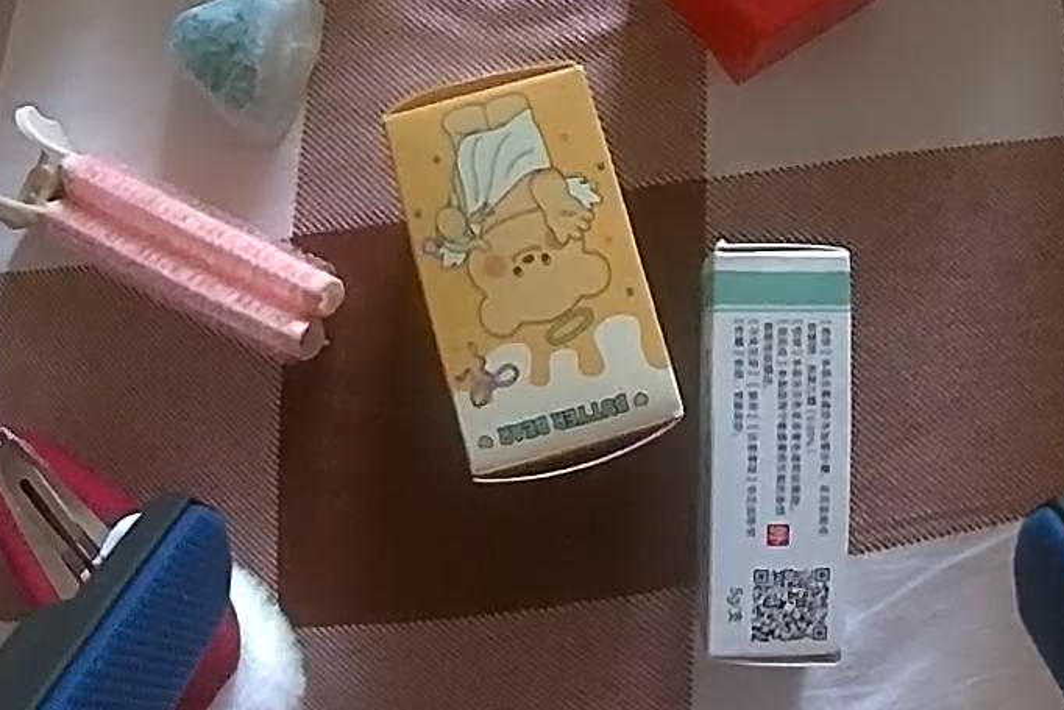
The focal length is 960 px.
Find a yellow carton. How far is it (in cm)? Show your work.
Position in the image: (554, 359)
Edges: (475, 81), (584, 462)
Size in the image = √((584 − 475)² + (462 − 81)²) = 396 px
Real size ≈ 8.0 cm
Distance from the camera = focal length × real size ÷ size in the image = 960 × 8.0 ÷ 396 = 19.4 cm
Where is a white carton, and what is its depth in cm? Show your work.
Position in the image: (779, 303)
Edges: (705, 453), (849, 453)
Size in the image = 849 − 705 = 144 px
Real size ≈ 3.0 cm
Distance from the camera = focal length × real size ÷ size in the image = 960 × 3.0 ÷ 144 = 20.0 cm
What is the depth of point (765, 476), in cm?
19.1
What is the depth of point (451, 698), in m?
0.21
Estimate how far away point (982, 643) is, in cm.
21.6
